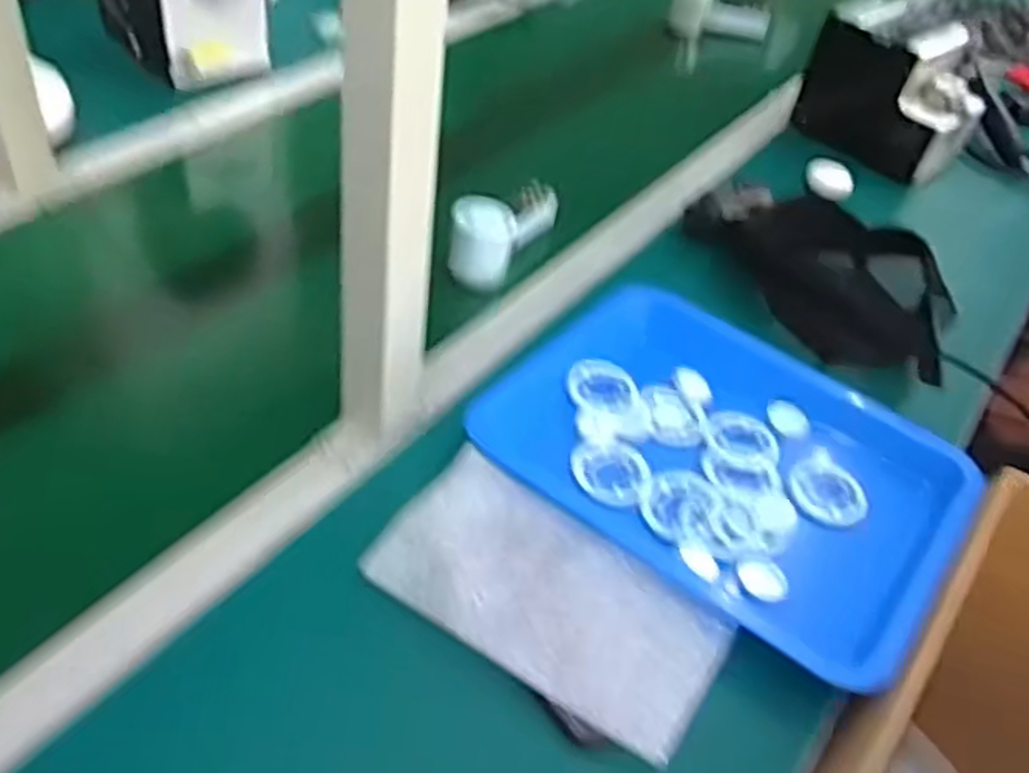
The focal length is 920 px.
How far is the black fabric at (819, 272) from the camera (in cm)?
88.2
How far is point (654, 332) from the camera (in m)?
0.681
